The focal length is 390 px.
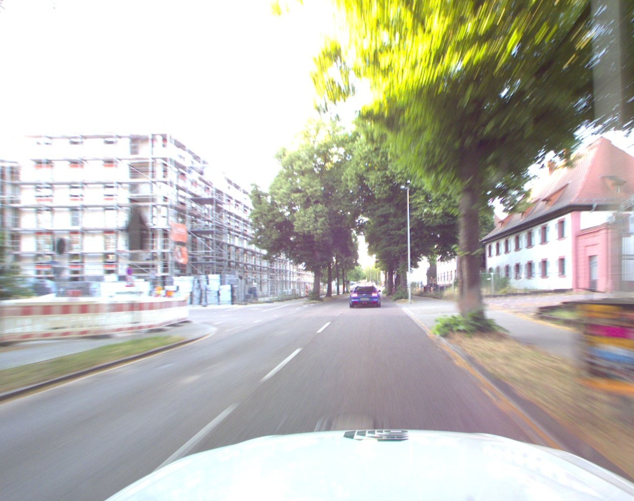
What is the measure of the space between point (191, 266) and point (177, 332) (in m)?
29.9

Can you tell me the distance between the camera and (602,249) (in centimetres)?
2346

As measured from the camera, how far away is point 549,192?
36397mm

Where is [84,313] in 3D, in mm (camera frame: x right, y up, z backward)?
(-6390, -1792, -11950)

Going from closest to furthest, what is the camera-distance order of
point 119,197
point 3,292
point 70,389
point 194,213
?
point 70,389, point 3,292, point 119,197, point 194,213

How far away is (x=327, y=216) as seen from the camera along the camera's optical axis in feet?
110

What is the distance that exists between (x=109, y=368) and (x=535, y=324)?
37.2ft

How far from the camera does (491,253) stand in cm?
4705

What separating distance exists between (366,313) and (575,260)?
18.8m

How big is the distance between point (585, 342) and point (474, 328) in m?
5.49

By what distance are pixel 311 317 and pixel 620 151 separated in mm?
14729

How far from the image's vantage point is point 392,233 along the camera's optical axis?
32.8 metres

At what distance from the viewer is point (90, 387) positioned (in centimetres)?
646

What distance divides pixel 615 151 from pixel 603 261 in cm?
2545

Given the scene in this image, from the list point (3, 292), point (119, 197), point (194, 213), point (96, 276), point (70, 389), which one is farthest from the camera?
point (194, 213)

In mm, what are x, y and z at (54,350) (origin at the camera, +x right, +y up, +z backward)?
(-5888, -2305, -9763)

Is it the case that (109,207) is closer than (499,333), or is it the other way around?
(499,333)

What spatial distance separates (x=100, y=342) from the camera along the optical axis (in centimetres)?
1092

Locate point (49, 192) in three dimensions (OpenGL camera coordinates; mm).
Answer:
(-22833, 4790, -38427)

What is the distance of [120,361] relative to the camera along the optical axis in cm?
860

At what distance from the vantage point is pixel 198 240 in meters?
44.4

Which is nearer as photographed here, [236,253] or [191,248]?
[191,248]

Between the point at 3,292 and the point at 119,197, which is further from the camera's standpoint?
the point at 119,197
